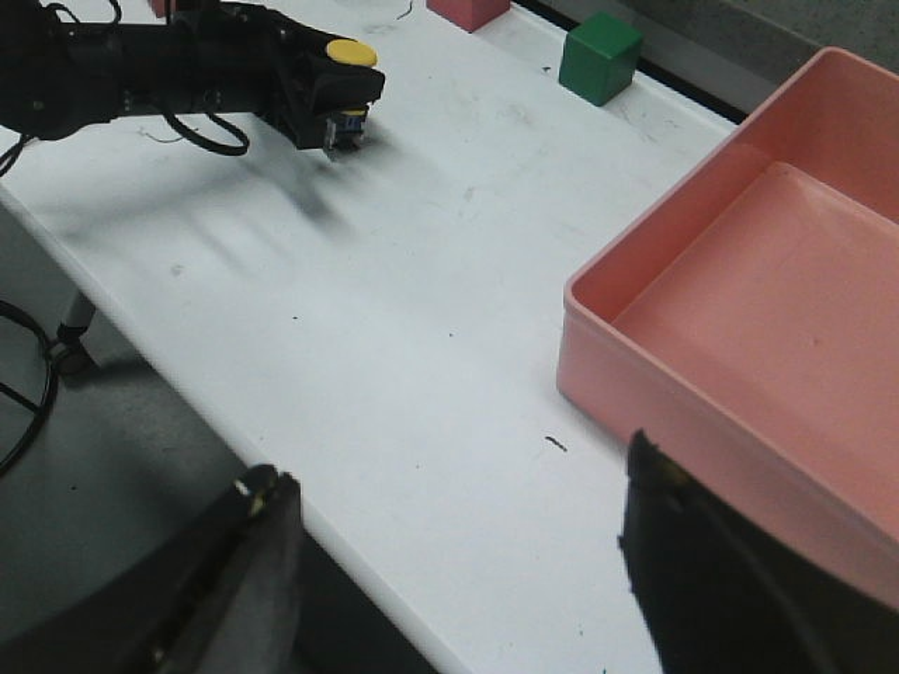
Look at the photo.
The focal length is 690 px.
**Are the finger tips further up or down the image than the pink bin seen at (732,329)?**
down

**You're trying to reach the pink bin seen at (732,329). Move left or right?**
right

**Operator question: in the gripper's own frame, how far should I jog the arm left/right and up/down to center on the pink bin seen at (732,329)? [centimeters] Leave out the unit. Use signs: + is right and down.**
(19.0, 10.1)

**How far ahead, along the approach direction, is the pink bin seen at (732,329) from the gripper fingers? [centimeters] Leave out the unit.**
34.6

